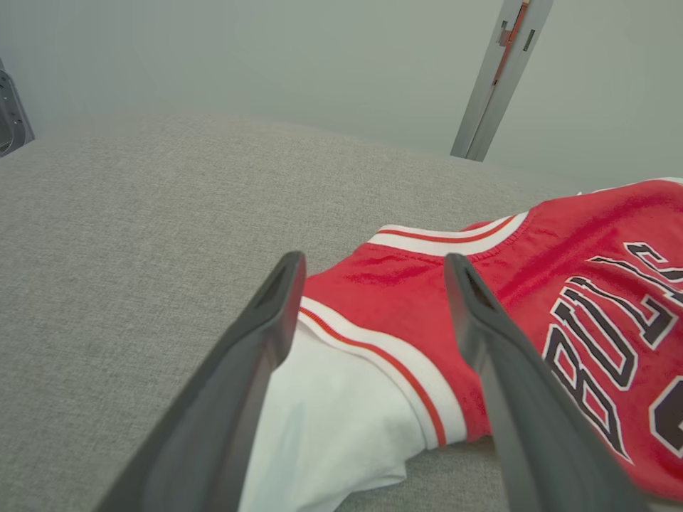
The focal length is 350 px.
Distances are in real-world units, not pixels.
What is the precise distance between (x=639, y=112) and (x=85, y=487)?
2.963 ft

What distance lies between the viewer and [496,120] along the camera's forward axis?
0.659 m

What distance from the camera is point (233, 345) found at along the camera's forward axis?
73mm

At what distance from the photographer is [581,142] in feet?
2.165

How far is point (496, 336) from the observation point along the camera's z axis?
0.239 feet

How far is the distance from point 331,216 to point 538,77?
0.577 m

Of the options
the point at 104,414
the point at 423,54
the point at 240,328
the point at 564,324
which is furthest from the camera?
the point at 423,54

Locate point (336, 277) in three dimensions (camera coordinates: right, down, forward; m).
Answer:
(-0.003, 0.013, 0.212)

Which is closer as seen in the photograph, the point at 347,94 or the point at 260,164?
the point at 260,164

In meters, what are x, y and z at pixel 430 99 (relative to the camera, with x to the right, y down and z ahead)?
(0.173, -0.307, 0.650)

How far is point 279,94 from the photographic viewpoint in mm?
683

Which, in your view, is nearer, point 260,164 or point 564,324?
point 564,324

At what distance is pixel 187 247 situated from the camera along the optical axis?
0.234m

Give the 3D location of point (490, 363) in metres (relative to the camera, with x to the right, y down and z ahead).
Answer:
(0.032, 0.023, 0.071)

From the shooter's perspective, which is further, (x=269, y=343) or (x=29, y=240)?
(x=29, y=240)

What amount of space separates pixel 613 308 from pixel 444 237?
4.19 inches

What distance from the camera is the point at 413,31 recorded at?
578mm

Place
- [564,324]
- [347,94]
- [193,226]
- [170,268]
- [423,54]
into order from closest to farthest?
[564,324] → [170,268] → [193,226] → [423,54] → [347,94]

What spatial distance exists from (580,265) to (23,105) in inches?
42.61

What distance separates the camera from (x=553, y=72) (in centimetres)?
58.7

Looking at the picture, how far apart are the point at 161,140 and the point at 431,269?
11.42 inches

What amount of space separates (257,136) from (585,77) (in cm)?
61.3

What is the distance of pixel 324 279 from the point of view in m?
0.212
